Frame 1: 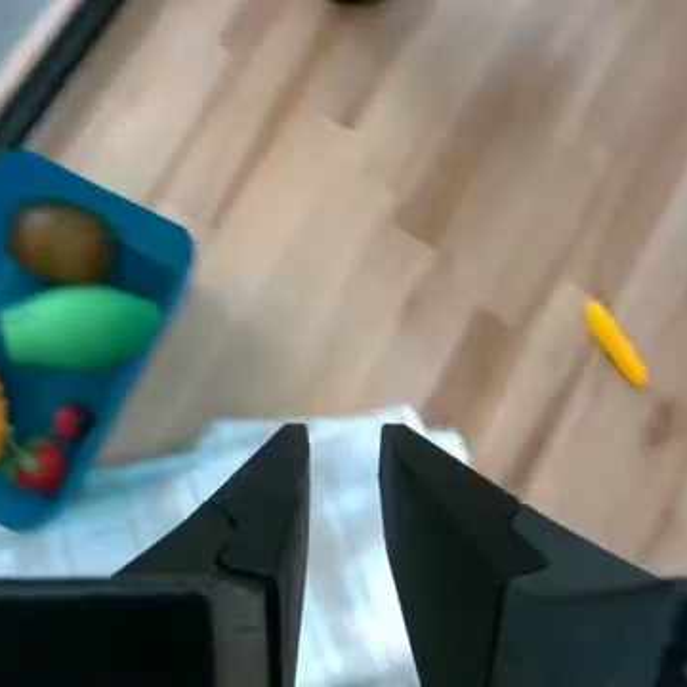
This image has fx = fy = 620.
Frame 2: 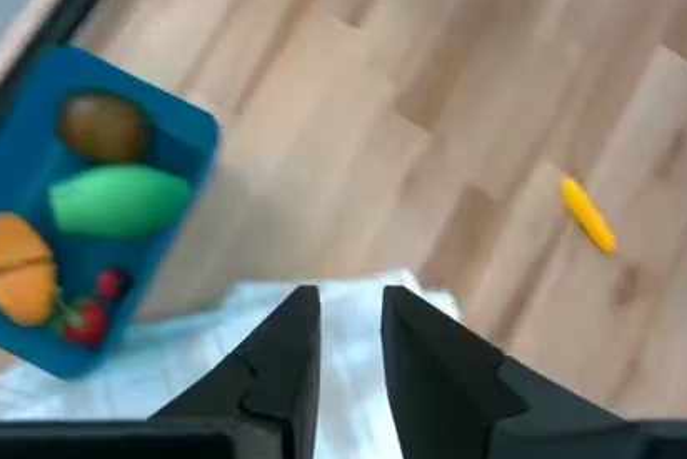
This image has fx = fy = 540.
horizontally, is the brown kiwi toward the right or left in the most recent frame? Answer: Left
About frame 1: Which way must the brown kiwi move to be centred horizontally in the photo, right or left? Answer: Right
